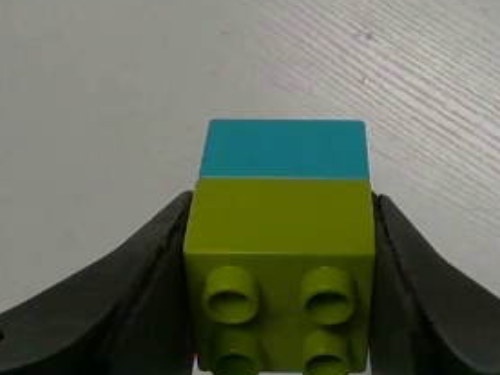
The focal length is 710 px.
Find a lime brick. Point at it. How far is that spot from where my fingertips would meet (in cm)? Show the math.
Where the fingertips would meet: pixel (287, 211), depth ≈ 14.9 cm
Lime brick: pixel (278, 249), depth ≈ 11.3 cm
Forward = object depth − fingertip depth = 11.3 − 14.9 = -3.6 cm
Right of the fingertips ≈ 0.0 cm
Down from the fingertips ≈ 0.2 cm
Total distance = √(forward² + right² + down²) = √((-3.6)² + 0.0² + 0.2²) = 3.6 cm
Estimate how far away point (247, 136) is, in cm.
13.6
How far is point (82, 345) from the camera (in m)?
0.074
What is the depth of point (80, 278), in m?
0.099
